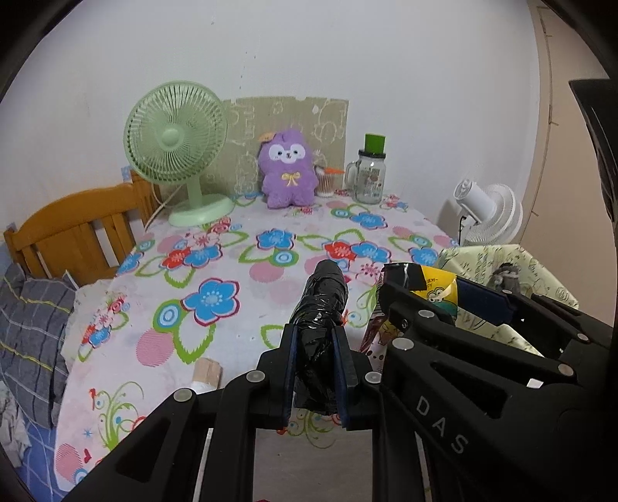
The depth gap between the spot at pixel column 269, row 289 and the farther spot at pixel column 393, row 151 is 13 inches.
Relative to the camera, the spot at pixel column 207, row 223 sits at a depth of 20 inches.
The spot at pixel column 165, row 230 sits 19 inches from the camera.
How much farther the spot at pixel column 382, row 205 is than the spot at pixel column 288, row 234 from the camera: 6 inches.
In this image, the depth of the spot at pixel column 164, row 117 is roughly 12 inches.
The vector from the spot at pixel column 207, row 223 to the spot at pixel column 288, row 234 has a length of 8 inches.
